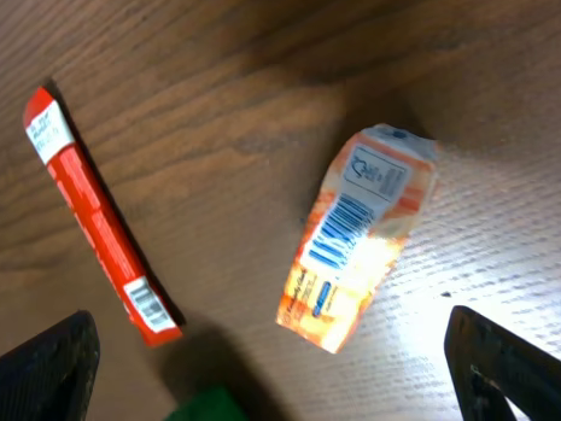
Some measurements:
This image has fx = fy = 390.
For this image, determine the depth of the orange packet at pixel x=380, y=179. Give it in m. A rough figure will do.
Depth: 0.11 metres.
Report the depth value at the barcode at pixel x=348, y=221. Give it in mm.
It's about 119 millimetres away.
